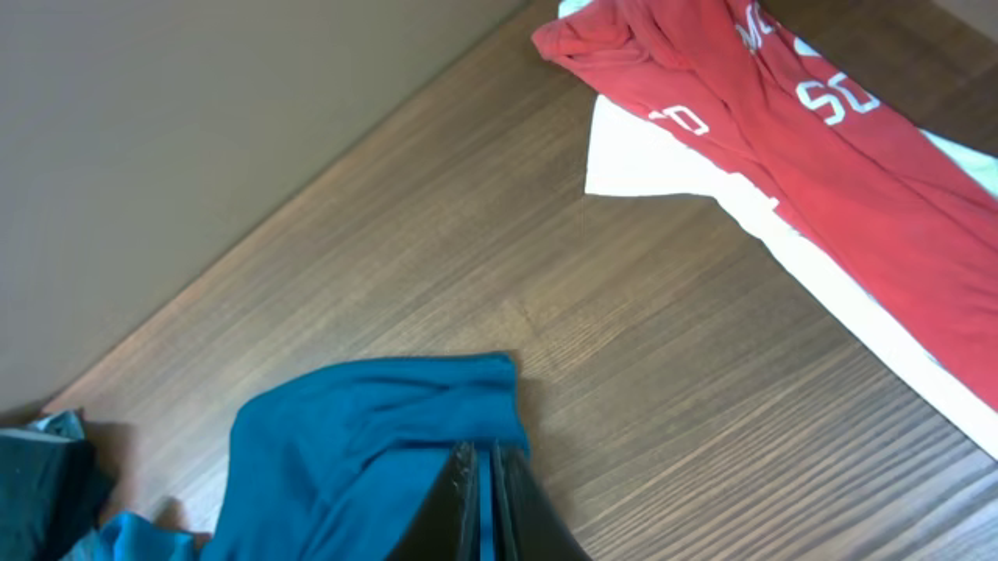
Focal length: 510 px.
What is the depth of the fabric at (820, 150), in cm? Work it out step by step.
True size ≈ 14.0 cm
Endpoints: (775, 208), (866, 92)
Size in pixels = √((866 − 775)² + (208 − 92)²) = 147 px
Depth = focal length × true size / size in pixels = 510 × 14.0 / 147 = 48.6 cm
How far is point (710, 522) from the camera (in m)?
0.425
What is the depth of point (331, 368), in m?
0.564
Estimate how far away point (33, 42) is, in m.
0.369
